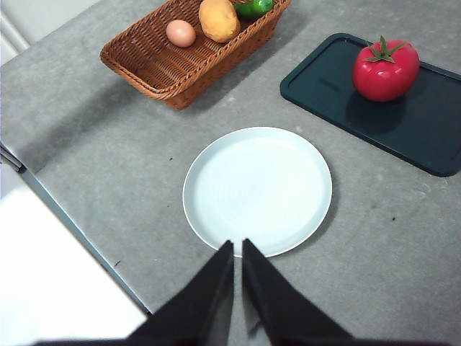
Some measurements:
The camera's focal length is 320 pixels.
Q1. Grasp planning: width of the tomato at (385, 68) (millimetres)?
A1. 77

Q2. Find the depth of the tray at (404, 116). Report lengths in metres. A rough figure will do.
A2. 0.43

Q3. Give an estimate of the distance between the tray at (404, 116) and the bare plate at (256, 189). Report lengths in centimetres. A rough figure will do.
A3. 22

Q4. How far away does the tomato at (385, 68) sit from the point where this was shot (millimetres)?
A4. 402

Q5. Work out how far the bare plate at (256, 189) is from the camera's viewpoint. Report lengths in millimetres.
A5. 417

